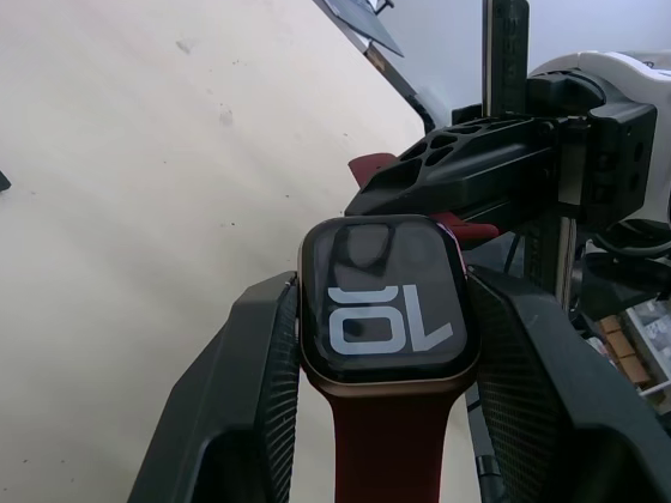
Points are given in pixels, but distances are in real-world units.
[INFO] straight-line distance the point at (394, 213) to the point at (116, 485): 10.5 cm
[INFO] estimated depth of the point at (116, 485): 12.9 cm
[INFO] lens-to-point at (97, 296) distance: 15.8 cm
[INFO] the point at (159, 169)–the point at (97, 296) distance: 7.9 cm
